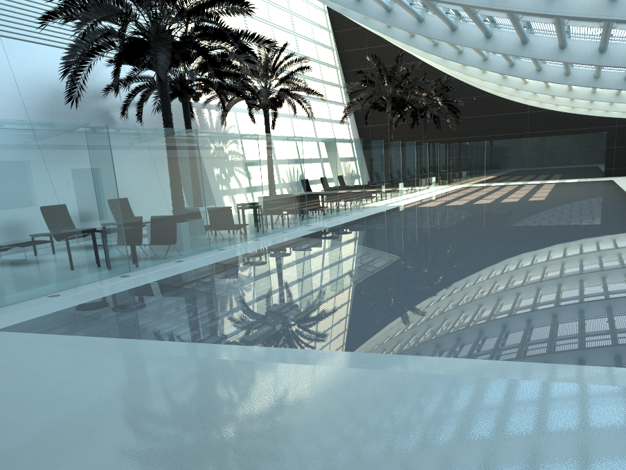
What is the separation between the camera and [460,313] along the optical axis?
23.0 feet

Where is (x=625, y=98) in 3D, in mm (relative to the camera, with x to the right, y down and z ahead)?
(13201, -5630, 26789)

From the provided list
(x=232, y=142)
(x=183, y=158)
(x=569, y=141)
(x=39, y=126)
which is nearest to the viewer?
(x=39, y=126)

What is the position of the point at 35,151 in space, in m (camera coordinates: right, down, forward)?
(-4.30, -1.25, 9.89)

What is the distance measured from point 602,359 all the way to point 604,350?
0.90 ft

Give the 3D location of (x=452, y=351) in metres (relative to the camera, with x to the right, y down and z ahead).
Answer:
(1.32, 1.09, 5.61)

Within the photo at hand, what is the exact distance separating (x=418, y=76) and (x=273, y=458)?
41514 millimetres

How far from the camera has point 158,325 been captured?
7.43 metres

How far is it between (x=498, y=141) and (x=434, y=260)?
31025 mm

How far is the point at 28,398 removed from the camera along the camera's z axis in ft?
16.2

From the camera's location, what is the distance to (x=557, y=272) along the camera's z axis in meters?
9.19

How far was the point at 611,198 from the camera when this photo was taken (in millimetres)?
22556

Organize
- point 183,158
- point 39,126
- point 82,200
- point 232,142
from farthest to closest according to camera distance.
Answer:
point 232,142 → point 183,158 → point 82,200 → point 39,126

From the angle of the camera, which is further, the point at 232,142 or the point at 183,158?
the point at 232,142

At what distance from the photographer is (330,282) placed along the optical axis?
31.3ft

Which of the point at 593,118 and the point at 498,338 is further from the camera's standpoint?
the point at 593,118

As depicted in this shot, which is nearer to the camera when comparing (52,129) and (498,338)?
(498,338)

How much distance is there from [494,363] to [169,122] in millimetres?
11524

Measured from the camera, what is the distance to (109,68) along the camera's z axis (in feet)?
72.7

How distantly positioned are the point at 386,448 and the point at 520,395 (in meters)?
1.30

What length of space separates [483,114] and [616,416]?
39594mm

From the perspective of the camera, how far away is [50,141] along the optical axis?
10.2 meters

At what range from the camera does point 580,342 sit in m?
5.62
